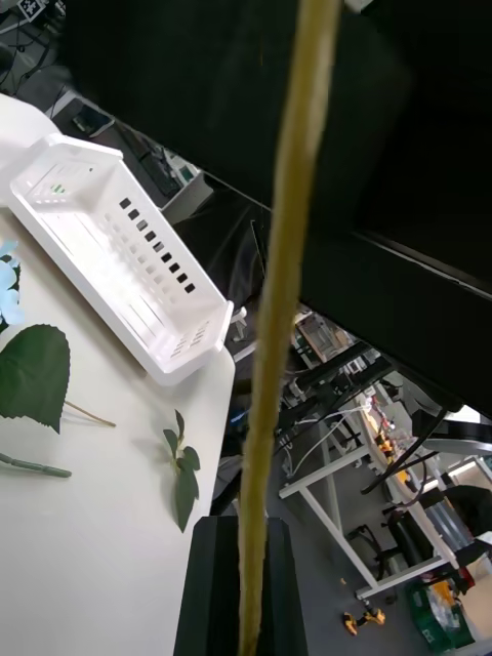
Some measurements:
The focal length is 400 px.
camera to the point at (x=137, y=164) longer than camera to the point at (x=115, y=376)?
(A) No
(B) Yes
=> B
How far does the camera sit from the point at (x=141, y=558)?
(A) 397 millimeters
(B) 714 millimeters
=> A
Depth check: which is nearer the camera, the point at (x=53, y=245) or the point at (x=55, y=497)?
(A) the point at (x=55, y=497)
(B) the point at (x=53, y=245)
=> A
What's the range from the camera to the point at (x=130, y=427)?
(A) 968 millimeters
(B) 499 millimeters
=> B
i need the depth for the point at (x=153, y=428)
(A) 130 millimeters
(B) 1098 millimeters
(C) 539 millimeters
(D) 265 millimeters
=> C
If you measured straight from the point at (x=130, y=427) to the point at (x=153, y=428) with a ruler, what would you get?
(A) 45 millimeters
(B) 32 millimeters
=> A
